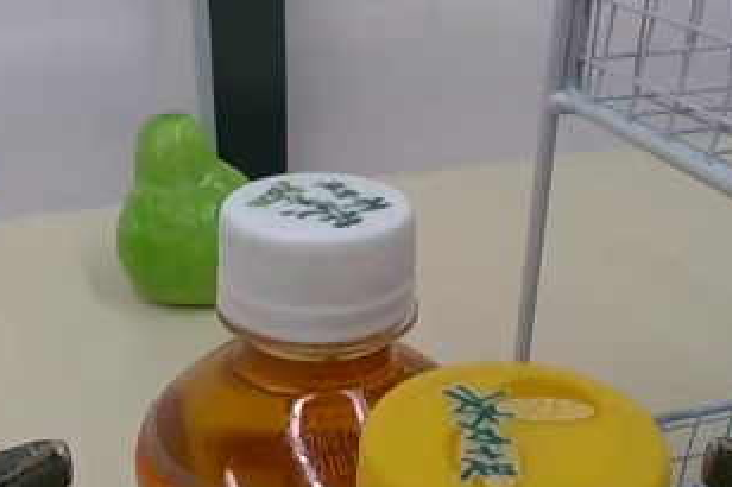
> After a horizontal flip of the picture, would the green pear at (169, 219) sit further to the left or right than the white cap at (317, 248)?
right
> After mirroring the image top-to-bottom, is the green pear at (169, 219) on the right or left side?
left
